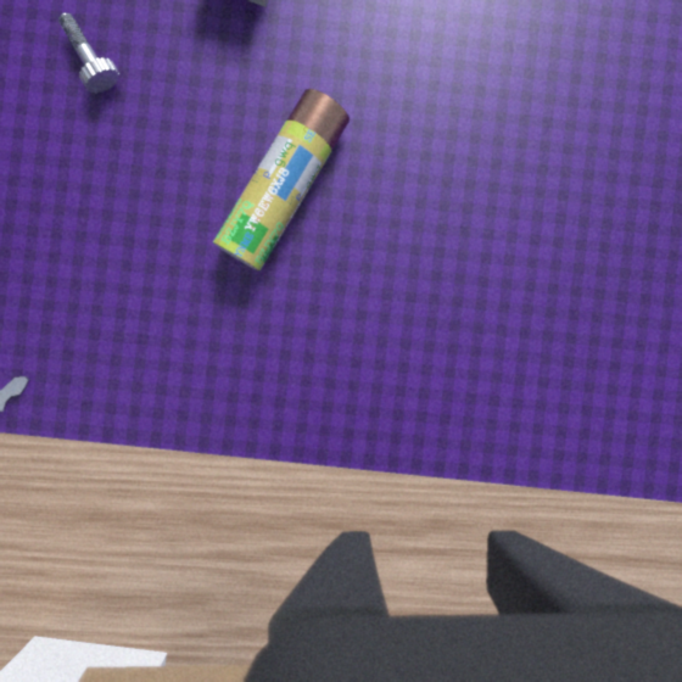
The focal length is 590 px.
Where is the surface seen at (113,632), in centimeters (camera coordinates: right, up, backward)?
(-9.3, -12.0, -24.2)

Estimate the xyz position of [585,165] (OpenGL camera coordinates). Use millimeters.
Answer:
(102, 73, -246)

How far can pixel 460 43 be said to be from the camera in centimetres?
24.5

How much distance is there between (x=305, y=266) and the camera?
243mm

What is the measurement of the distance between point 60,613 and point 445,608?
0.519 feet

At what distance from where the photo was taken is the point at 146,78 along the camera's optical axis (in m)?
0.242

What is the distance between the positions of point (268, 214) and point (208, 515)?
0.407 feet

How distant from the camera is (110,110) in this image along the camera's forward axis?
0.242 m

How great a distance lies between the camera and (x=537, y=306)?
0.246m

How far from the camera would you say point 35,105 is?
24.1cm

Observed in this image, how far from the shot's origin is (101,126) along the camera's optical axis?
242 mm

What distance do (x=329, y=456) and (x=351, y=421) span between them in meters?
0.017

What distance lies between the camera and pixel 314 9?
0.244 metres

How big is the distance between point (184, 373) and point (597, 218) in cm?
18.3
